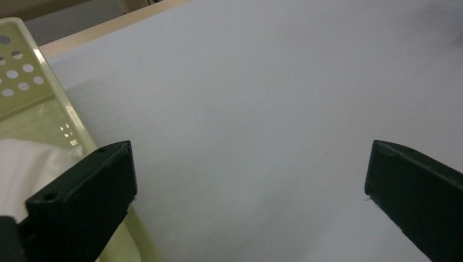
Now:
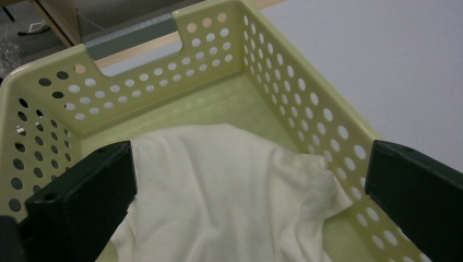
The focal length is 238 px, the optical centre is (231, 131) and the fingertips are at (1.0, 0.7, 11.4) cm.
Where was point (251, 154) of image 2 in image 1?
[19, 158]
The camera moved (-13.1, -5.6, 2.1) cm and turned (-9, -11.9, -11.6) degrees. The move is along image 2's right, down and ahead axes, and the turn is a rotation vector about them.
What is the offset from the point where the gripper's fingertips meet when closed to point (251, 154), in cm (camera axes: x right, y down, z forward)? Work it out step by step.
Same point in image 1: (19, 158)
Lens distortion: small
Corrected for the turn = (19, 158) rotated by (9, 11.9, 11.6) degrees = (96, 87)
Shift in x = 96 - 251 = -155 px
Pixels from centre = 96 - 231 = -135 px
Depth = (focal length * move right - pixels from centre * move ahead) / shift = (238 * (-13.1) - (-135) * 2.1) / (-155) = (-3117.8 - (-283.5)) / (-155) = -2834.3 / (-155) = 18.3 cm
Right of the camera = (x - centre x) * depth / focal length = (251 - 231) * 18.3 / 238 = 1.5 cm
Down from the camera = (y - centre y) * depth / focal length = (154 - 131) * 18.3 / 238 = 1.8 cm
From the fingertips = (right, down, depth) - fingertips = (1.5, 1.8, 18.3) - (1.0, 0.7, 11.4) = (0.5, 1.1, 6.9) cm
Is that point where the fingertips would close? no
